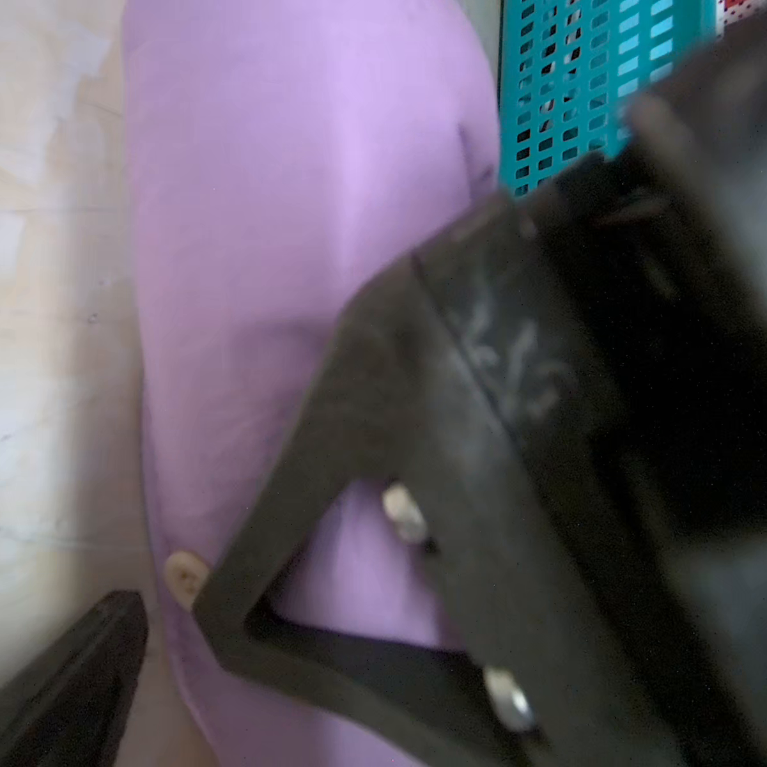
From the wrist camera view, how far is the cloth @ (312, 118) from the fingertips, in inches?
Approximately 3.7 in.

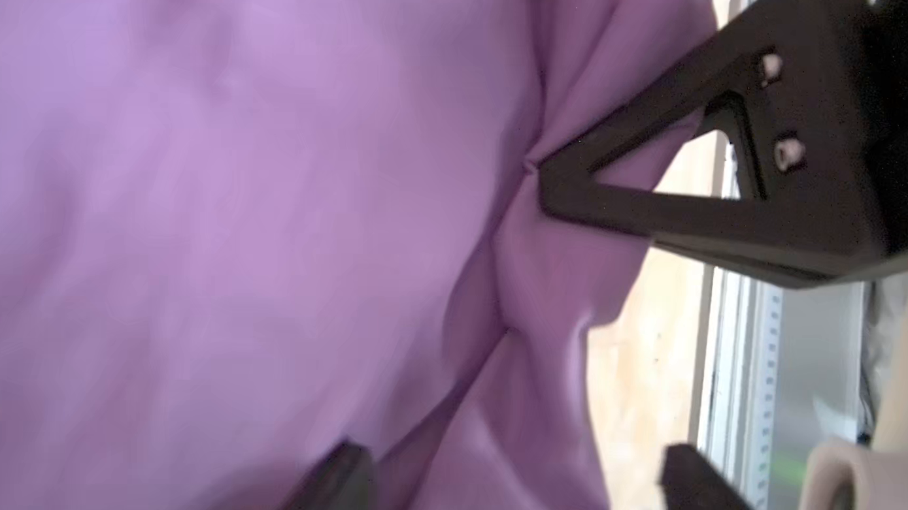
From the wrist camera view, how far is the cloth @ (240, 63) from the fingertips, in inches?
Approximately 3.7 in.

